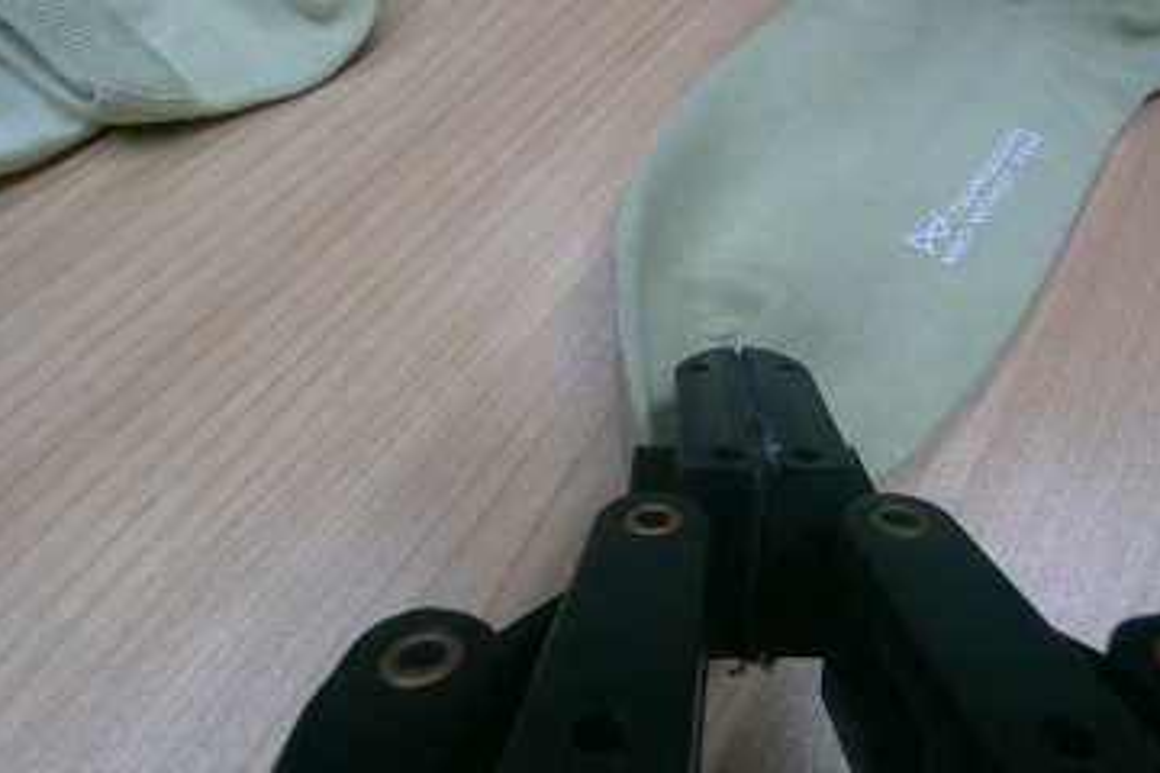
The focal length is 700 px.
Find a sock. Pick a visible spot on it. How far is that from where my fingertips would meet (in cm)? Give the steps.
Where the fingertips would meet: pixel (730, 433), depth: about 11.4 cm
Sock: pixel (858, 191), depth: about 13.0 cm
Ahead = object depth - fingertip depth = 13.0 - 11.4 = 1.6 cm
Right of the fingertips: about 2.6 cm
Down from the fingertips: about -4.4 cm
Distance = sqrt(ahead^2 + right^2 + down^2) = sqrt(1.6^2 + 2.6^2 + (-4.4)^2) = 5.4 cm
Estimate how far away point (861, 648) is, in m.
0.069
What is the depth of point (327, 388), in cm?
11.9
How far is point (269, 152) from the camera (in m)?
0.146
